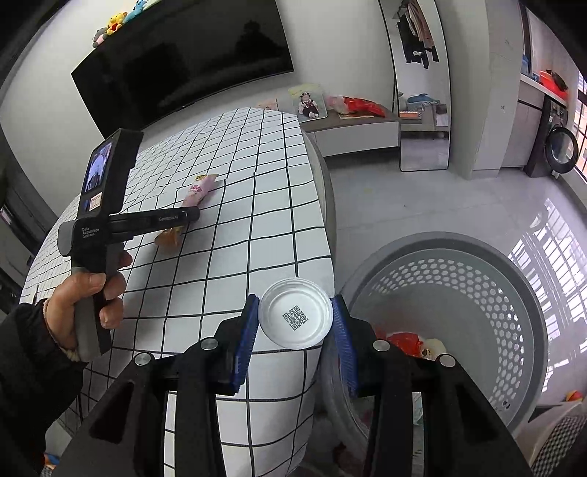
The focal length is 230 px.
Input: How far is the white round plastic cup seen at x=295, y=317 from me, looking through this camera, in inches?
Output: It's 4.8 inches away.
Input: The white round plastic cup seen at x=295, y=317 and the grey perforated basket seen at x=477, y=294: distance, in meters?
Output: Around 0.271 meters, point to point.
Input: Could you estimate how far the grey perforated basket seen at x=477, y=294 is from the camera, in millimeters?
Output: Maybe 229 millimeters.
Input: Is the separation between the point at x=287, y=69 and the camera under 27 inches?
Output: no
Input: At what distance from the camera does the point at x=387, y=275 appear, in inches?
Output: Depth: 9.6 inches.
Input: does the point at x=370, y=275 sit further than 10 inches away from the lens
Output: no
